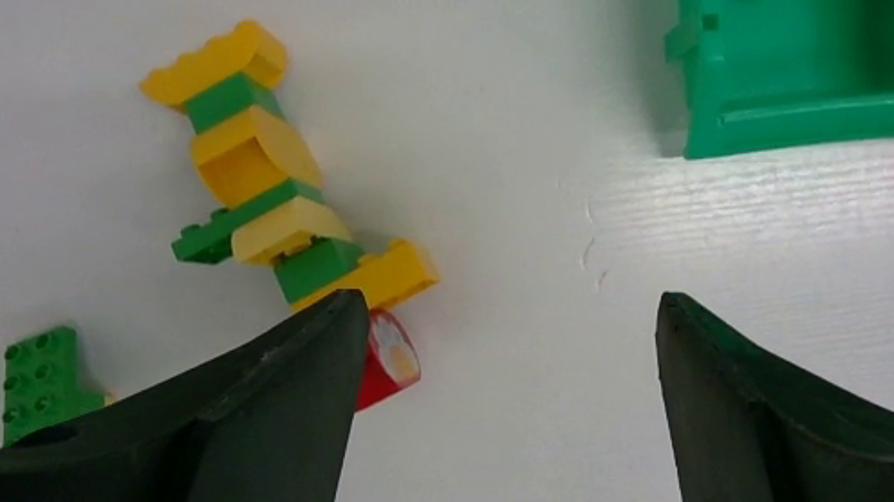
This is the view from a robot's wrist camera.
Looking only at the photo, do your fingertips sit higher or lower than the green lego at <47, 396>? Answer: higher
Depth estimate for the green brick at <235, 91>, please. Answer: 0.322 m
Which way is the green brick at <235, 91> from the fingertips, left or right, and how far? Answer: left: 0.131 m
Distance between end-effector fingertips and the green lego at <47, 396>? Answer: 0.300 m
